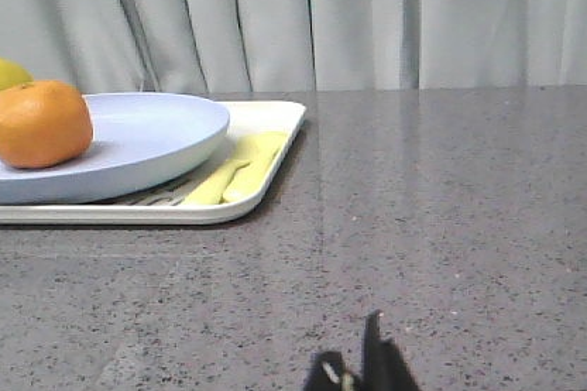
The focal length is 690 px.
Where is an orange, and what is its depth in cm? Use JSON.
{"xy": [37, 127], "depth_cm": 48.9}
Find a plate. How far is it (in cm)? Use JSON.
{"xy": [150, 136], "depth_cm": 60.5}
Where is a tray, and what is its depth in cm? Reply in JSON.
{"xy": [150, 206], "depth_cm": 42.0}
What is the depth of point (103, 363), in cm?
29.4
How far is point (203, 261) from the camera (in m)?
0.381
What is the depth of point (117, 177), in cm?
43.8
